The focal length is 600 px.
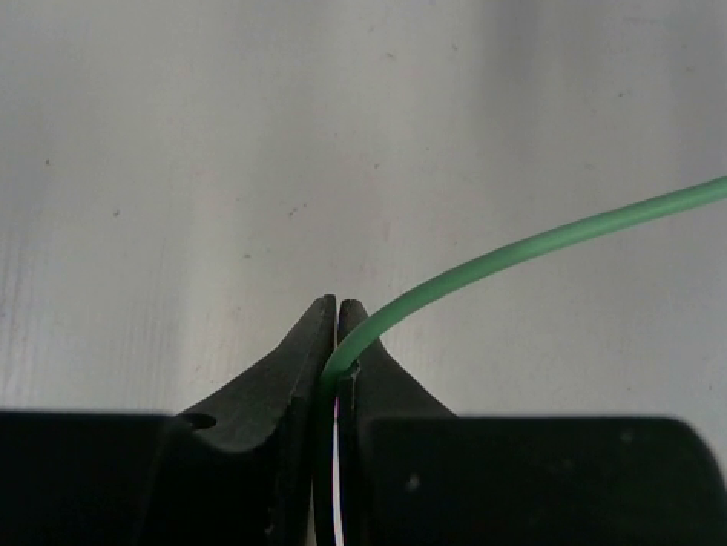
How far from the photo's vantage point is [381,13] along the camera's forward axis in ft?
1.135

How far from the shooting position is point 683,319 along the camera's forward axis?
412 mm

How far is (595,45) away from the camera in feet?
1.327

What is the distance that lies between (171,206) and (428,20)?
191 millimetres

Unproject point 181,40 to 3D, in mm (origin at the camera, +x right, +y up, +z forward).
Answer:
(-94, 120, 302)

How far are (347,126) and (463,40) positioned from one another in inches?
3.94

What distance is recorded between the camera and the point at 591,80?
0.400 m

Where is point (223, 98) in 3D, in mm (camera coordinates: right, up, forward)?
(-73, 91, 308)

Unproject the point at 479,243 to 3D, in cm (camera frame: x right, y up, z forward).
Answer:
(6.9, 1.8, 35.7)

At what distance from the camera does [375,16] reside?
13.56 inches

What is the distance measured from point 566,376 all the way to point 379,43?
0.756 ft

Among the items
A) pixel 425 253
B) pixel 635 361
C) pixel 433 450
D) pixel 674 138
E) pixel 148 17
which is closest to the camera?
pixel 433 450

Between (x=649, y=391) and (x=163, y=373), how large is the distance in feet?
0.998

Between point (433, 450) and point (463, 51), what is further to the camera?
point (463, 51)

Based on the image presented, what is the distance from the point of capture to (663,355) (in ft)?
1.320

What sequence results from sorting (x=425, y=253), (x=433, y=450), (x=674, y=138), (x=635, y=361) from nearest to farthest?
(x=433, y=450) < (x=425, y=253) < (x=635, y=361) < (x=674, y=138)

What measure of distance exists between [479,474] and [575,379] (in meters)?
0.368

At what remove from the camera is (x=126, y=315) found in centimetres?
28.4

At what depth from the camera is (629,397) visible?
1.277ft

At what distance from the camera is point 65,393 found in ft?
0.892

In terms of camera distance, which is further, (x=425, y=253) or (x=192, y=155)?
(x=425, y=253)

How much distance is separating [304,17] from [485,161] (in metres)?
0.135

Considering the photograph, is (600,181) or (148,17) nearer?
(148,17)
